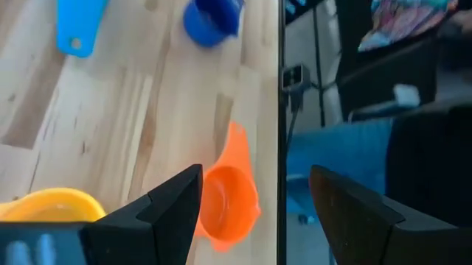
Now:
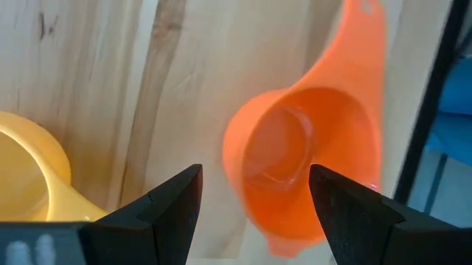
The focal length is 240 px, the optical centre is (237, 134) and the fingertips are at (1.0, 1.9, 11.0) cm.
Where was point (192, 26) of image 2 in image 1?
[158, 142]
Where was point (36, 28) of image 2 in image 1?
[80, 149]
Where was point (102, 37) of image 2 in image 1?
[113, 152]
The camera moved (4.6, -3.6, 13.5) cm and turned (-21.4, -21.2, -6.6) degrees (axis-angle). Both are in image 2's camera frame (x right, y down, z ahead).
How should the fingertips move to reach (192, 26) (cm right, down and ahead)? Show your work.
Match in image 1: (158, 142)
Lens distortion: small
Corrected for the turn = (158, 142) rotated by (21.4, 21.2, 6.6) degrees = (253, 46)
Shift in x = 253 - 192 = 61 px
Pixels from centre = 253 - 237 = 16 px
Depth = (focal length * move right - pixels from centre * move ahead) / shift = (240 * 4.6 - 16 * 13.5) / 61 = (1104 - 216) / 61 = 888 / 61 = 14.6 cm
Right of the camera = (x - centre x) * depth / focal length = (192 - 237) * 14.6 / 240 = -2.7 cm
Down from the camera = (y - centre y) * depth / focal length = (26 - 134) * 14.6 / 240 = -6.6 cm
Offset = (right, down, depth) - fingertips = (-2.7, -6.6, 14.6) - (1.0, 1.9, 11.0) = (-3.7, -8.5, 3.6) cm
Between the fingers? no
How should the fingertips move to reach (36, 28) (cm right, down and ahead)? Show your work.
Match in image 1: (80, 149)
Lens distortion: small
Corrected for the turn = (80, 149) rotated by (21.4, 21.2, 6.6) degrees = (186, 49)
Shift in x = 186 - 36 = 150 px
Pixels from centre = 186 - 237 = -51 px
Depth = (focal length * move right - pixels from centre * move ahead) / shift = (240 * 4.6 - (-51) * 13.5) / 150 = (1104 - (-688.5)) / 150 = 1792.5 / 150 = 11.9 cm
Right of the camera ≈ -10.1 cm
Down from the camera ≈ -5.4 cm
Offset = (right, down, depth) - fingertips = (-10.1, -5.4, 11.9) - (1.0, 1.9, 11.0) = (-11.1, -7.3, 0.9) cm
Between the fingers? no
